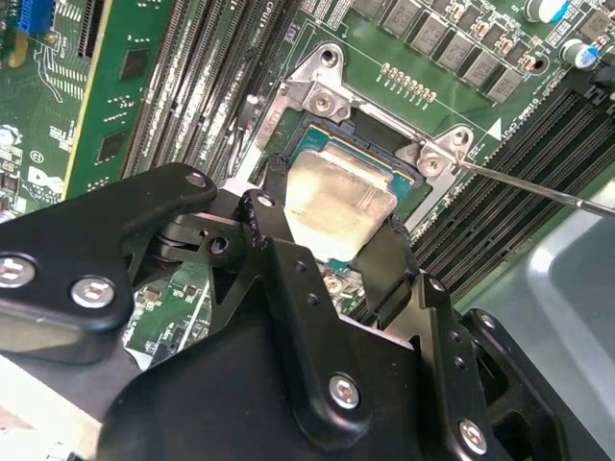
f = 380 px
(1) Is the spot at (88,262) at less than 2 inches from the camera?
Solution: No.
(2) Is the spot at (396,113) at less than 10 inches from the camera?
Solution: Yes.
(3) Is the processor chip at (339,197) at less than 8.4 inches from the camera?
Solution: Yes.
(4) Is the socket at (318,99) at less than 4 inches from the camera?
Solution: No.
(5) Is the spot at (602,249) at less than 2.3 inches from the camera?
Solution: No.
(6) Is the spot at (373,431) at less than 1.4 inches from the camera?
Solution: No.
